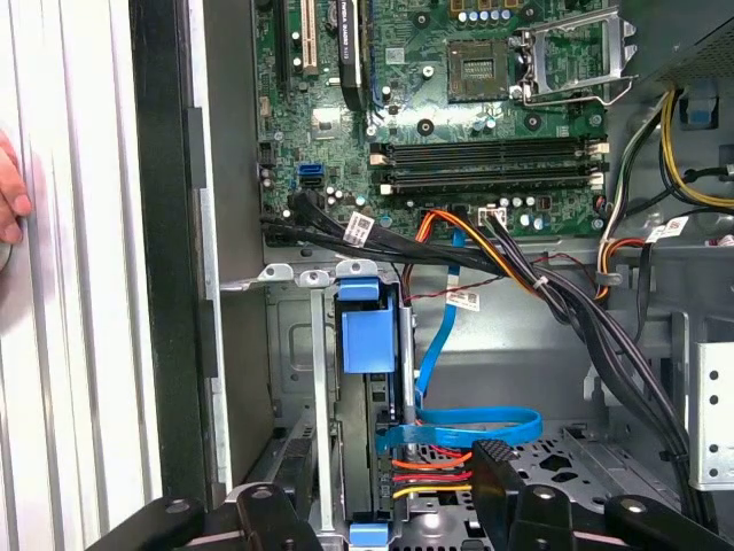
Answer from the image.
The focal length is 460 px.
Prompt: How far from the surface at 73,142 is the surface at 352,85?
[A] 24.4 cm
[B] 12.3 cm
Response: [A]

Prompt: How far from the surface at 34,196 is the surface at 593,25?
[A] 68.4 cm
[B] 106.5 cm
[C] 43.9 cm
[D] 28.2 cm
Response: [C]

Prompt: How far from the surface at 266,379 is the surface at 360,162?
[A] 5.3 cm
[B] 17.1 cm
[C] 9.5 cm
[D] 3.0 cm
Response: [B]

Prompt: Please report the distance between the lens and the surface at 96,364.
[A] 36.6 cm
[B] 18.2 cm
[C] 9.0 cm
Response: [A]

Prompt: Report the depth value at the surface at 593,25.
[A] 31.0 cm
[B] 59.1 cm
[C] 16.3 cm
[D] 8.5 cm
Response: [A]

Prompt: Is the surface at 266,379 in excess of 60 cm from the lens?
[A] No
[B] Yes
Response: [A]

